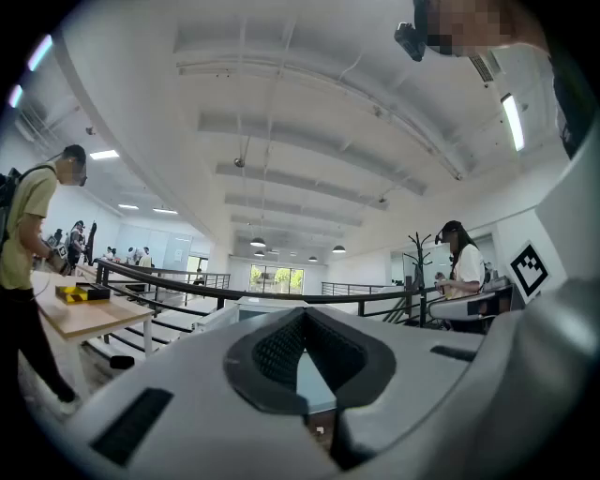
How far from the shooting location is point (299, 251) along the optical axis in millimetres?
6993

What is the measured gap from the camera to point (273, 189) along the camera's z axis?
4333mm

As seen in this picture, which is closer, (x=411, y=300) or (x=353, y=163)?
(x=353, y=163)

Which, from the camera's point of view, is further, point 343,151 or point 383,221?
point 383,221

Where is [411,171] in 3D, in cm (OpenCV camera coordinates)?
(286.2, -177.5, 297.4)

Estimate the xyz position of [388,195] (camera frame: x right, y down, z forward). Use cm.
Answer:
(277.6, -138.5, 404.0)

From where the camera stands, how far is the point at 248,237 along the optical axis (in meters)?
6.688

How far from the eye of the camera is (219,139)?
243.2 cm

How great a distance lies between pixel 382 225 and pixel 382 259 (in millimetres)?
1403

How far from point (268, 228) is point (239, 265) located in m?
2.173

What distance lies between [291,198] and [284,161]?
1.570 m

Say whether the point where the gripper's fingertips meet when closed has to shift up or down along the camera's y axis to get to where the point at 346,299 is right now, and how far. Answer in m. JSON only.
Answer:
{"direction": "down", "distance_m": 0.585}

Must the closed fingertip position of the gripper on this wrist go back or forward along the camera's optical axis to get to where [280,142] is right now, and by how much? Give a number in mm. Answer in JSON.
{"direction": "forward", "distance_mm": 2337}

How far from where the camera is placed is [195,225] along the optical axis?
3.340 meters

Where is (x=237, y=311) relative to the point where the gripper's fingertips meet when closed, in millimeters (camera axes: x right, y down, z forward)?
(-361, 349, 575)

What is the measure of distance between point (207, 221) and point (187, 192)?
1428 mm

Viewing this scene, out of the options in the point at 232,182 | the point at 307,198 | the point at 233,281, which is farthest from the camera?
the point at 233,281

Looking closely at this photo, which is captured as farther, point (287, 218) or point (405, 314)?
point (287, 218)

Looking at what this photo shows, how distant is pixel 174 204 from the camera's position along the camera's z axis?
2.207 metres

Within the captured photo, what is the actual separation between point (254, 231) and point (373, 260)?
5.518 m

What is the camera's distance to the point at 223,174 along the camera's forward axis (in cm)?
348.6

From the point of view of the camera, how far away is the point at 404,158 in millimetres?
2668

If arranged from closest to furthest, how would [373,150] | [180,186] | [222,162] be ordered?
[180,186]
[373,150]
[222,162]

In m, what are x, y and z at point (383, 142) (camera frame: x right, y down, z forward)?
(1.721, -2.016, 2.405)

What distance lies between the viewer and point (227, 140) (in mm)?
2486

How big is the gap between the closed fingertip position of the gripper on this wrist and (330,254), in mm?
6985

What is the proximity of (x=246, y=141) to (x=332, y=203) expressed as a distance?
3.424 metres
